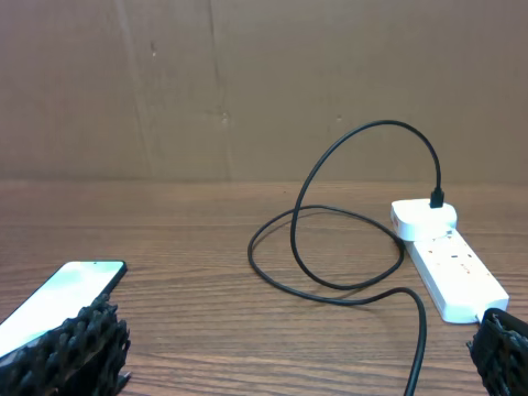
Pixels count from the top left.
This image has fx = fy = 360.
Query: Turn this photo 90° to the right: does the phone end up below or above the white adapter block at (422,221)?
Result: above
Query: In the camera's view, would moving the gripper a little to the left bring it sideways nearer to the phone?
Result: yes
